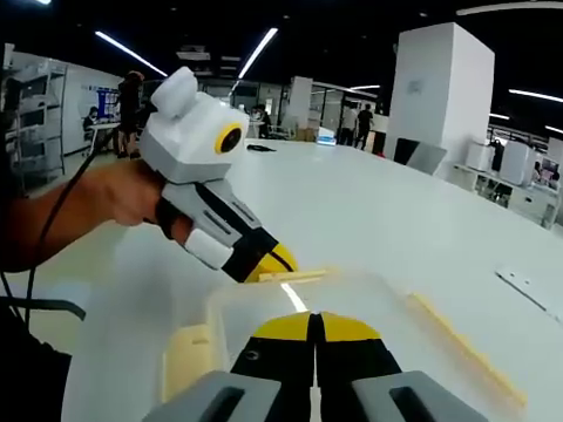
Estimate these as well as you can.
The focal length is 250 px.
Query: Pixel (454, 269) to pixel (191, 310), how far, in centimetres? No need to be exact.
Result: It's about 38 cm.
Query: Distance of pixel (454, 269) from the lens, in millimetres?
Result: 317 mm from the camera.
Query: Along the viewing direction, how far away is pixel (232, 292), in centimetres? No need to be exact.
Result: I'd say 26 cm.
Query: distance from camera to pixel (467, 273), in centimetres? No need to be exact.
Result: About 30 cm from the camera.
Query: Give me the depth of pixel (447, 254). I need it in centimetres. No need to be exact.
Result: About 36 cm.
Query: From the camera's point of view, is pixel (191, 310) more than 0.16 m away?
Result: yes
